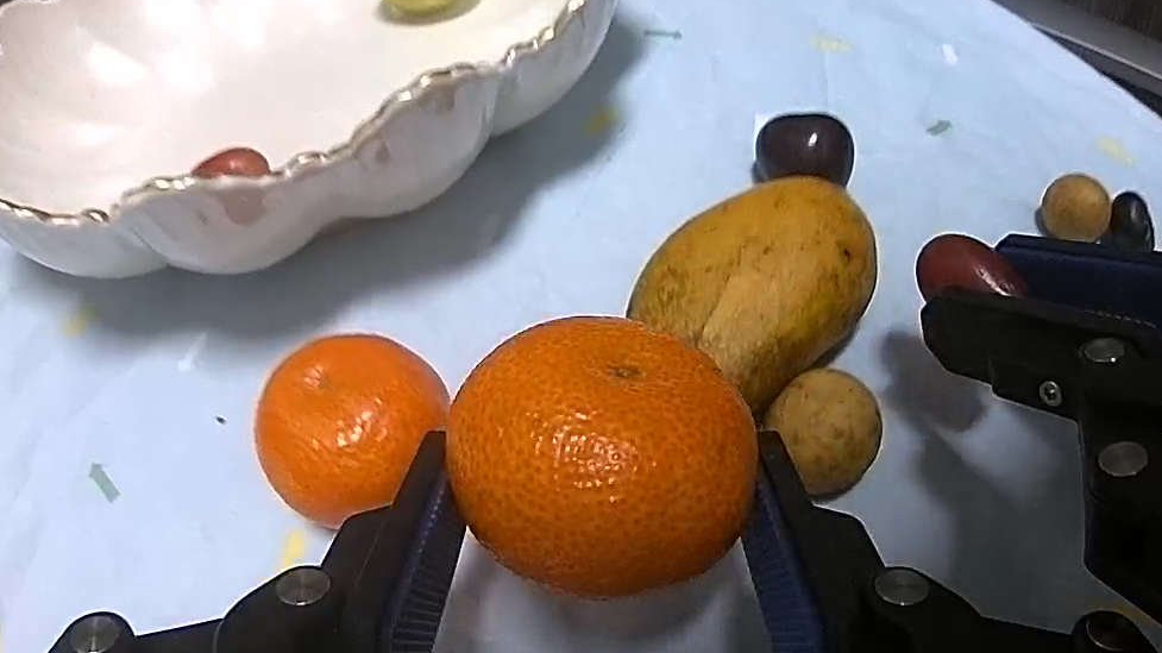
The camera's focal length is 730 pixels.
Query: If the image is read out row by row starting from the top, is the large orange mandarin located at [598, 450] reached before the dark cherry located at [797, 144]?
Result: no
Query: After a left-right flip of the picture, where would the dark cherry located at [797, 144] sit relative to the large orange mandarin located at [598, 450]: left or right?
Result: left
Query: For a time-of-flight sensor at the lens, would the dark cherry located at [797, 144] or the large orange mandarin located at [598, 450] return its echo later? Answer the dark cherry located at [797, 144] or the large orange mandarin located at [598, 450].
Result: the dark cherry
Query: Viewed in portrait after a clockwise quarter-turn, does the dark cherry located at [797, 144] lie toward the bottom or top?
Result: bottom
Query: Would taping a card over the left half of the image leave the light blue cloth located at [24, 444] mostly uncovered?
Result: no
